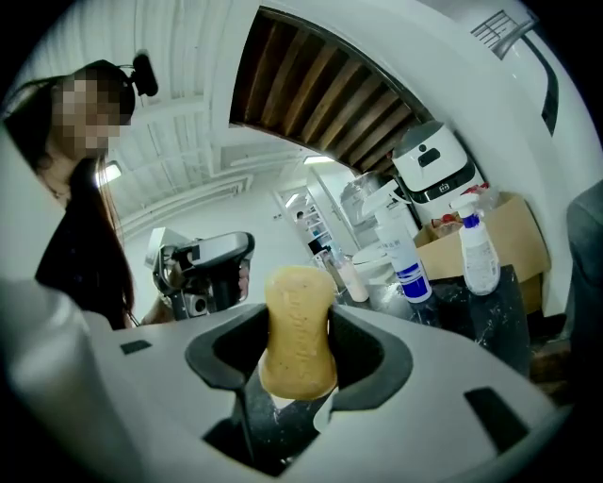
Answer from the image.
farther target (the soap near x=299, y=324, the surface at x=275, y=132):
The surface at x=275, y=132
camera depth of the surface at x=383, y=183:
1.3 meters
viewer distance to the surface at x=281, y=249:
2.6 meters
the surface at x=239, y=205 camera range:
2.5 meters
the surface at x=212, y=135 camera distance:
1.3 meters
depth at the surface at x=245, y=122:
1.4 meters
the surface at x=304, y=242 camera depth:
2.8 meters
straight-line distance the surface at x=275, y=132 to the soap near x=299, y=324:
2.0 meters
